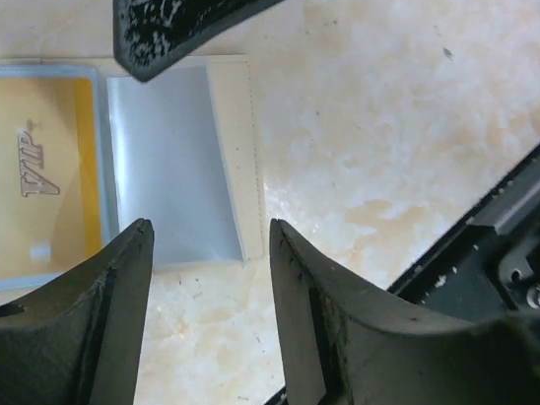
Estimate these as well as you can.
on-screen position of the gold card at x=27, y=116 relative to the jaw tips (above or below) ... Above.
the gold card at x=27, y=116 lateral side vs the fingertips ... Left.
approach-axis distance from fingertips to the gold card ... 2.1 inches.
